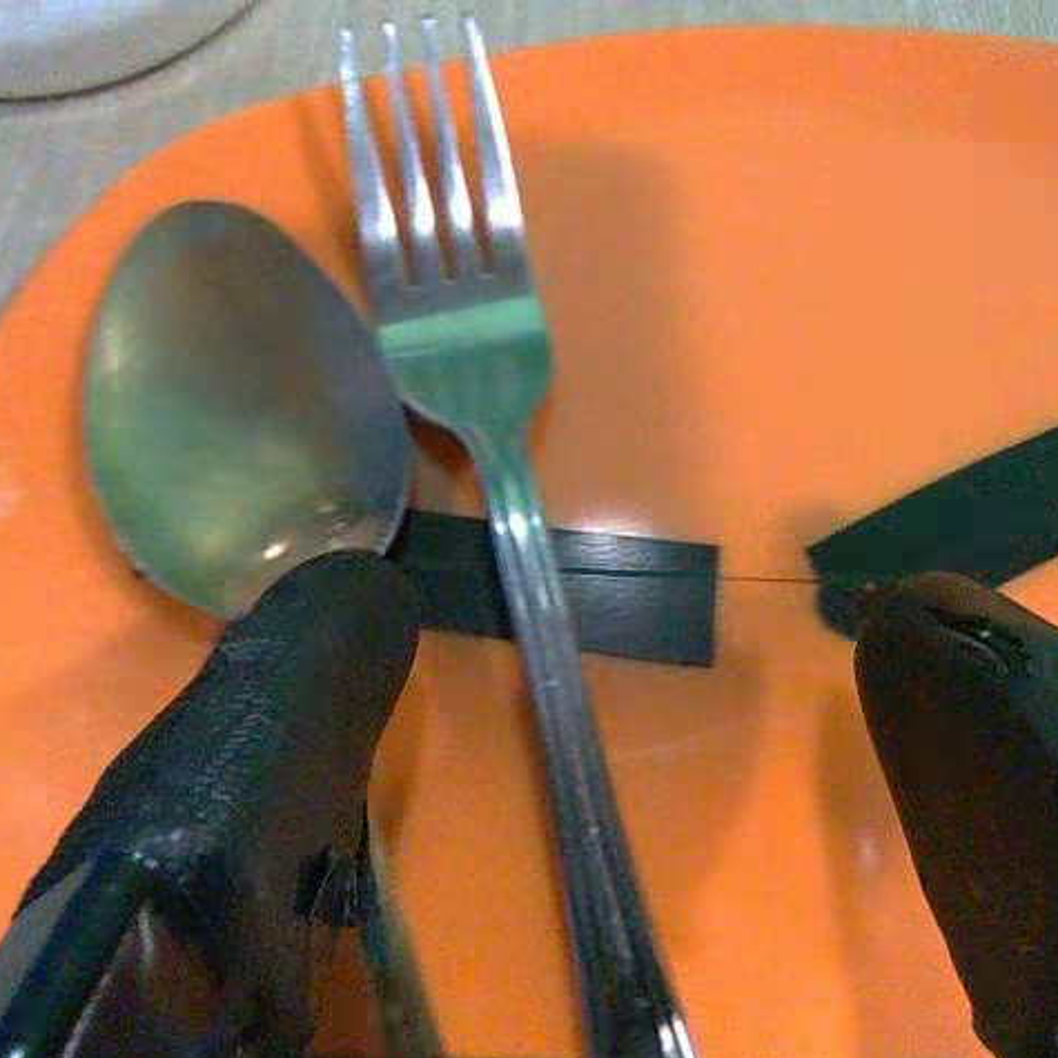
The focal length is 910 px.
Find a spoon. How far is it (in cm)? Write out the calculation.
Position in the image: (246, 424)
Edge pixels: (89, 462), (370, 338)
Size in pixels = √((370 − 89)² + (462 − 338)²) = 307 px
True size ≈ 4.2 cm
Depth = focal length × true size / size in pixels = 910 × 4.2 / 307 = 12.4 cm
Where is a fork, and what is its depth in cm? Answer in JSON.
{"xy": [464, 339], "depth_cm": 13.7}
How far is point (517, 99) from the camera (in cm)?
15.5
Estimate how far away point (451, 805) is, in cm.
11.5
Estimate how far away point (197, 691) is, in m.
0.071
